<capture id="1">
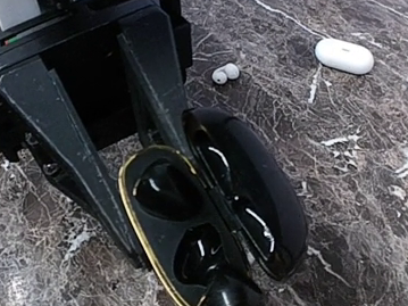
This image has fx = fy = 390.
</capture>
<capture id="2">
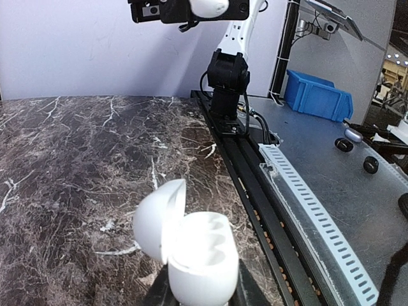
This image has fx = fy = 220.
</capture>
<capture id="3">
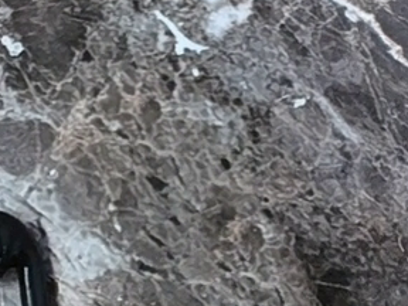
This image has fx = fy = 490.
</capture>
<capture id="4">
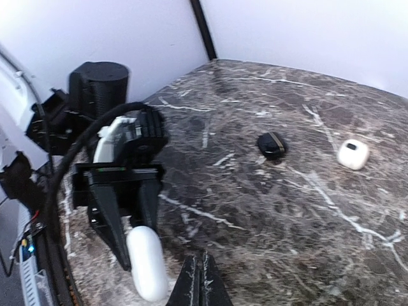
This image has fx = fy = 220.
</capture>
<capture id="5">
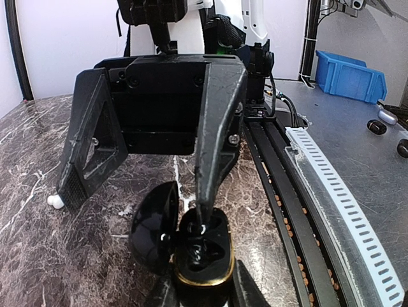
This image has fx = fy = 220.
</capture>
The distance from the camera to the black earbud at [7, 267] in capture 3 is 9.7 cm.
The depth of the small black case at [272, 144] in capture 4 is 32.8 cm.
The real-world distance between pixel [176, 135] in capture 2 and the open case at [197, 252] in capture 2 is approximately 36.4 cm.
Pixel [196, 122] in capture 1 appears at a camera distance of 11.2 cm.
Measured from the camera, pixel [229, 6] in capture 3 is 13.4 cm away.
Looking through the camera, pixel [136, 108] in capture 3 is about 12.1 cm away.
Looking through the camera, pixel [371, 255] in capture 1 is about 26.0 cm away.
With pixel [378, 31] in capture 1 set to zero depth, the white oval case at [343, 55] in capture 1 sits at -7.8 cm.
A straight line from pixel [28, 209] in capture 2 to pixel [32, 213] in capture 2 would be 1.1 cm long.
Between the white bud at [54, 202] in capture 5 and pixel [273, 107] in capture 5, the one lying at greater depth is pixel [273, 107] in capture 5.
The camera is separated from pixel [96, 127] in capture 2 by 41.1 cm.
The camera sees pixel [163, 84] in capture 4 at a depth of 76.7 cm.
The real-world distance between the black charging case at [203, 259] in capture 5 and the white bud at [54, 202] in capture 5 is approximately 24.4 cm.
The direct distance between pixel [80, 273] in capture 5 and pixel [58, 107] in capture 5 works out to 50.1 cm.
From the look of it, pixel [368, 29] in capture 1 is 47.4 cm from the camera.
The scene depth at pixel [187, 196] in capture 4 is 33.2 cm.
